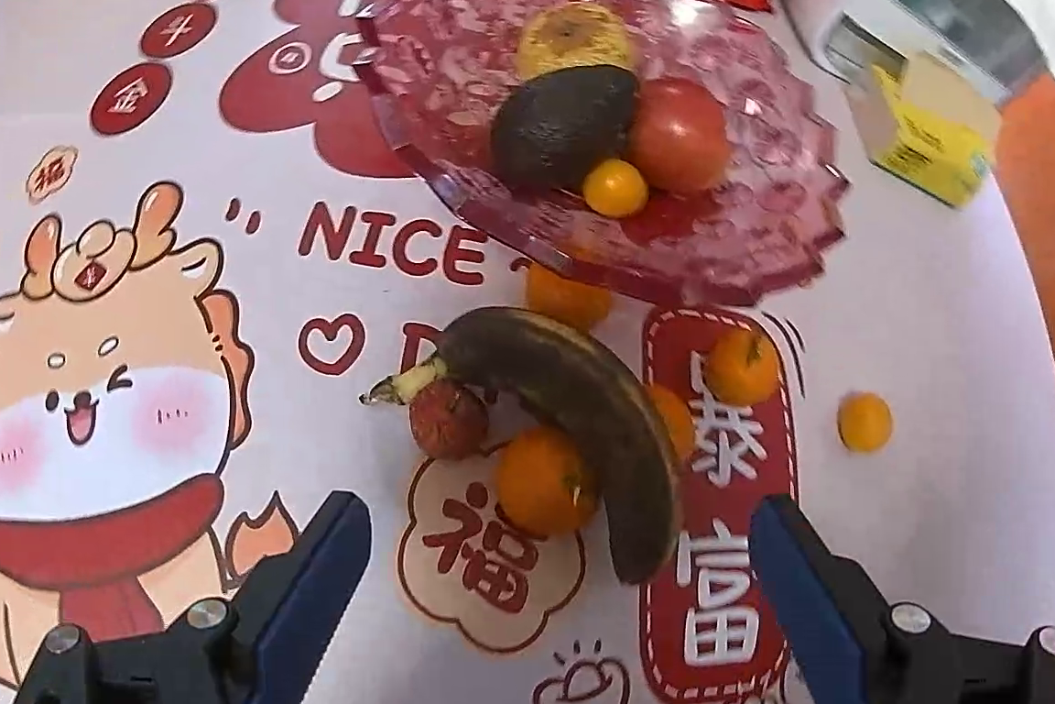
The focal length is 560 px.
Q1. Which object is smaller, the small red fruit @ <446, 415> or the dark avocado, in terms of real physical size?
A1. small red fruit

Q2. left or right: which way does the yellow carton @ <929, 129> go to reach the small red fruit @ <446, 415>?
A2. left

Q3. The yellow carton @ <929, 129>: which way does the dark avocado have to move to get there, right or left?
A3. right

